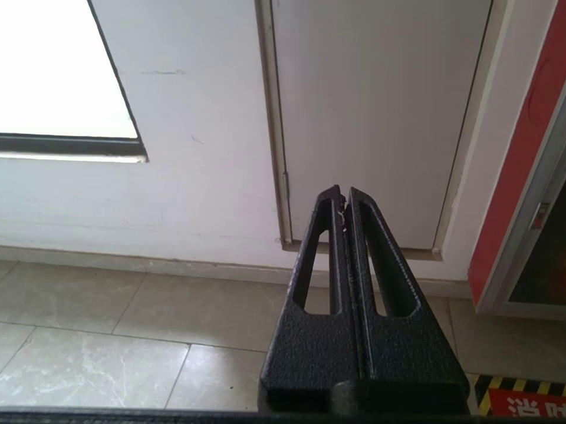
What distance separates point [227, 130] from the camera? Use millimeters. 1128 mm
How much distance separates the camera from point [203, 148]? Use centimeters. 118.6 cm
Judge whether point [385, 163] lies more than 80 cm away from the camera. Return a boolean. true
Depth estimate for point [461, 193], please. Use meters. 1.112 m
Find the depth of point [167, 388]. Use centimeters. 123.4 cm
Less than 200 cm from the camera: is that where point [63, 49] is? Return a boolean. true
